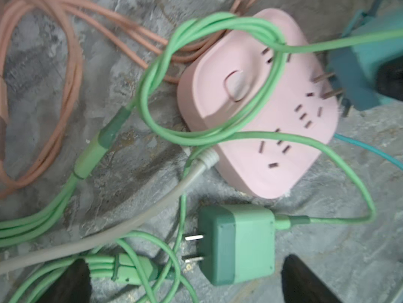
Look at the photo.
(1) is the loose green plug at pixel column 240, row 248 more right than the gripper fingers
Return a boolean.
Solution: true
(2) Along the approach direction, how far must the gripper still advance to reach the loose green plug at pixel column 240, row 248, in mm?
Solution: 46 mm or so.
